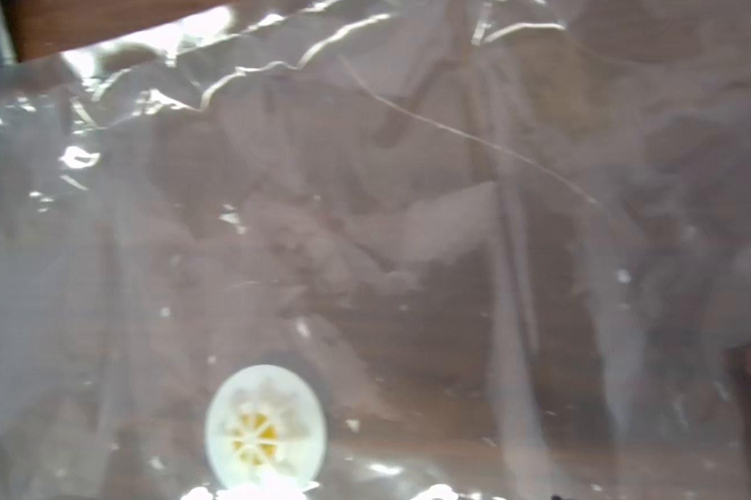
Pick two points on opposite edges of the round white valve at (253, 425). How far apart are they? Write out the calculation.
Real span ≈ 5.9 cm
Edges: (205, 425), (325, 427)
Span in the image = √((325 − 205)² + (427 − 425)²) = 120 px
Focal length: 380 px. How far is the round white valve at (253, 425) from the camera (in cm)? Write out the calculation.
Depth = focal length × real span ÷ span in the image = 380 × 5.9 ÷ 120 = 18.7 cm
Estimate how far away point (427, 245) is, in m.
0.172
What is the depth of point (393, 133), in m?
0.181
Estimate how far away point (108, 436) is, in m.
0.192
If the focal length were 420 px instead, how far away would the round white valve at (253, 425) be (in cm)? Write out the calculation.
Depth = focal length × real span ÷ span in the image = 420 × 5.9 ÷ 120 = 20.6 cm
